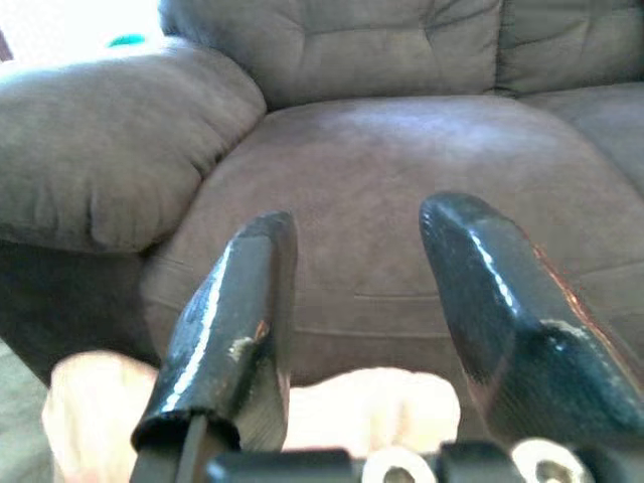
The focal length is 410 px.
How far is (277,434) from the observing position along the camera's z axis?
72mm

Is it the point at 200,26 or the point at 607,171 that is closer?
the point at 607,171

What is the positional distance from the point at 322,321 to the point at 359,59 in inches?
21.44

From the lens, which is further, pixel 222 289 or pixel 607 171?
pixel 607 171

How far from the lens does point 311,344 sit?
38.9 cm

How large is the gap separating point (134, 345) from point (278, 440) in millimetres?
411

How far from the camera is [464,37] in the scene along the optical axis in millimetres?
753

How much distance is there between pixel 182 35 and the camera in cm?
76.9

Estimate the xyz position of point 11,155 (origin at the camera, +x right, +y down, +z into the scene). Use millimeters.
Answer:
(-241, -62, 314)

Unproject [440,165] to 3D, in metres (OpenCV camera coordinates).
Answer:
(0.129, -0.075, 0.437)

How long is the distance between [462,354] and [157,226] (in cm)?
34.7

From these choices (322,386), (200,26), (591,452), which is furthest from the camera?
(200,26)

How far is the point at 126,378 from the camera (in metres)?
0.405

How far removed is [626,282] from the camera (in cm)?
35.7

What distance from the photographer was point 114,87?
42.6 cm

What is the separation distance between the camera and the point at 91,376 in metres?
0.403

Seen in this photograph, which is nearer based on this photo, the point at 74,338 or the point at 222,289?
the point at 222,289

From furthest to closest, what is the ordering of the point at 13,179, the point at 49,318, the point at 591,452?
the point at 49,318
the point at 13,179
the point at 591,452

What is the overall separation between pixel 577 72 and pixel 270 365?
3.073 ft

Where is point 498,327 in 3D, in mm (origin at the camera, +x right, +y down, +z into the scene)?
(28, 14, 63)

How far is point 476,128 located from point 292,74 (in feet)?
1.258

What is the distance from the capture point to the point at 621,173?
1.414 feet

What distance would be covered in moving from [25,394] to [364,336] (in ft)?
2.561
